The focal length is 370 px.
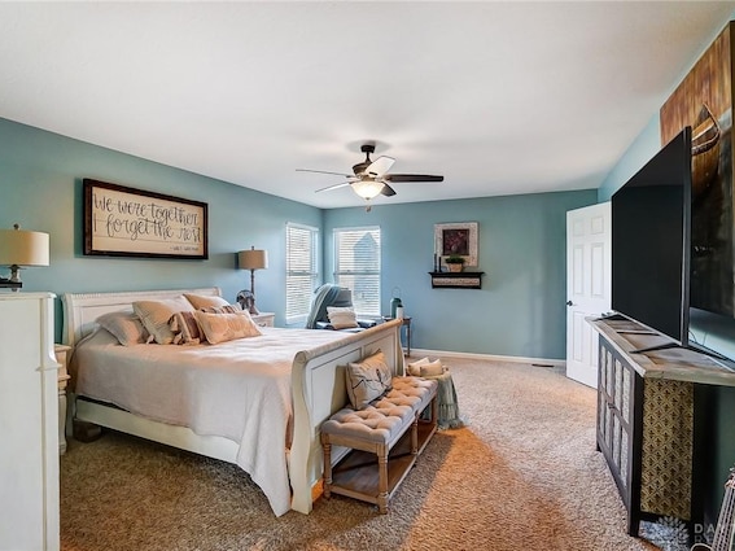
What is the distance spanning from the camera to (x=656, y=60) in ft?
6.33

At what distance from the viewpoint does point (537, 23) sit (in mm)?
1650

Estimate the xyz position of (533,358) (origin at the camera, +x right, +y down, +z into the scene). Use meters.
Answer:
(2.43, 1.21, 5.30)

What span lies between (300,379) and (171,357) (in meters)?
1.20

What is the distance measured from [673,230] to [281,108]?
239cm

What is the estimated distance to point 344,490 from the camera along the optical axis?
2.14 m

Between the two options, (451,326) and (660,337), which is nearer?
(660,337)

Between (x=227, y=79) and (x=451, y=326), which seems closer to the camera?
(x=227, y=79)

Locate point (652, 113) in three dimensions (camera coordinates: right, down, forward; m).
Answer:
(2.04, -1.16, 2.57)

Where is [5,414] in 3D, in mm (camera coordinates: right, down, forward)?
(-1290, 496, 1361)

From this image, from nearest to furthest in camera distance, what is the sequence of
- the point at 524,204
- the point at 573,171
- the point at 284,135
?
the point at 284,135 < the point at 573,171 < the point at 524,204

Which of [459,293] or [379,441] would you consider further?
[459,293]

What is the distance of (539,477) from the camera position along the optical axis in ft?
7.81

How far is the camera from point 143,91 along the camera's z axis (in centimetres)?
235

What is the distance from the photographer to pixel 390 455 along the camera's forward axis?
8.27 feet

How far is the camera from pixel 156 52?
1.93 metres

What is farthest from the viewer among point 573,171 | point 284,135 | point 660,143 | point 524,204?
point 524,204

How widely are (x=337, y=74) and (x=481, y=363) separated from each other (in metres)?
4.42

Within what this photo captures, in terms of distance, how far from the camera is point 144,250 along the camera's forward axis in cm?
371

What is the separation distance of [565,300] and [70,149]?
581 centimetres

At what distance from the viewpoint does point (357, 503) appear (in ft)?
6.99

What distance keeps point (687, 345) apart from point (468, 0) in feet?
5.48

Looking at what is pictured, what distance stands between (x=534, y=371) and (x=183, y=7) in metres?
5.06
